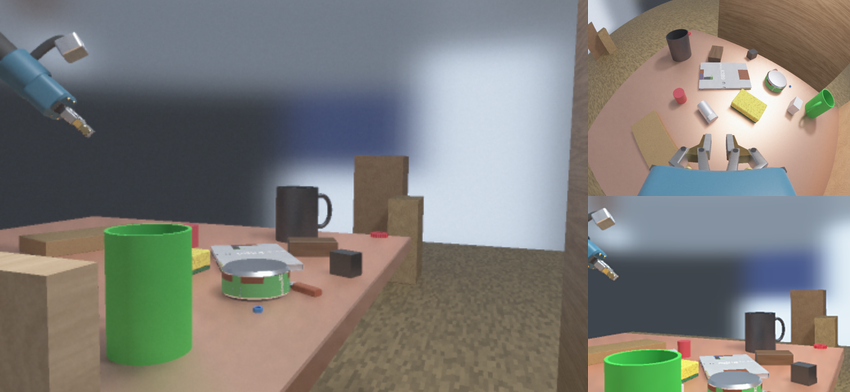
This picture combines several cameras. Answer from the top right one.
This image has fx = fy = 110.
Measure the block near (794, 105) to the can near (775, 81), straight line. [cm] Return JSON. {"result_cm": 10.9}
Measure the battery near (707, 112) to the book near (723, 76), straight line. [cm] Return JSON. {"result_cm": 15.3}
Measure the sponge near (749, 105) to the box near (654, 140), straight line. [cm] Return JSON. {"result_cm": 28.4}
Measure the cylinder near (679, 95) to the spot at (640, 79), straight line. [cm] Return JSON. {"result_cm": 23.0}
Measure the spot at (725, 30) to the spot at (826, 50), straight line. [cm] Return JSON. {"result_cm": 74.6}
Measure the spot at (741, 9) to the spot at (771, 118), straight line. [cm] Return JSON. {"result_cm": 70.1}
